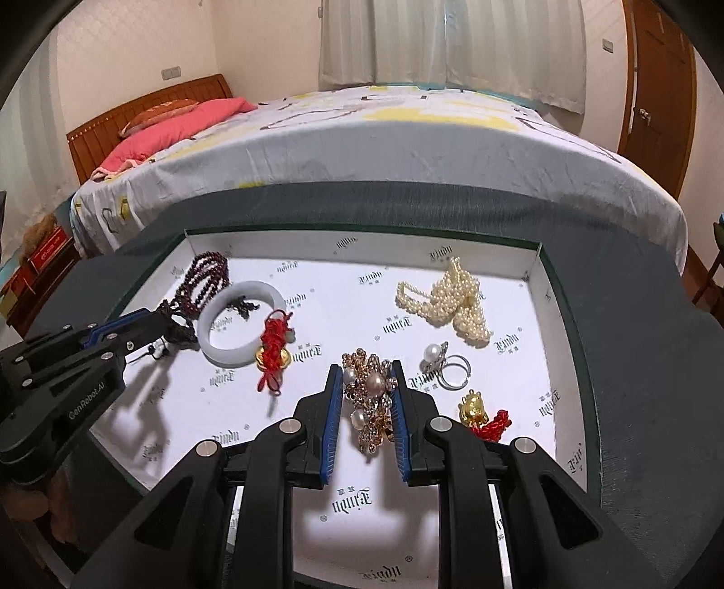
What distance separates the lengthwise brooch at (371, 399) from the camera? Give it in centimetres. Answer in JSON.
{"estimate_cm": 11.7}
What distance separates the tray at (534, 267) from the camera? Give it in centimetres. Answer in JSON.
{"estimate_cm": 18.1}
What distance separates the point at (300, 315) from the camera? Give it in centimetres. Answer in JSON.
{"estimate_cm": 18.9}
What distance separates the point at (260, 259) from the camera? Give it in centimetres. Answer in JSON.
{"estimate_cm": 23.8}
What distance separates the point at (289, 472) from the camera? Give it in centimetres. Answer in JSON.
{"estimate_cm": 6.3}
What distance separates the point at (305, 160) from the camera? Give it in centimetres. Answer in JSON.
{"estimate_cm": 40.0}
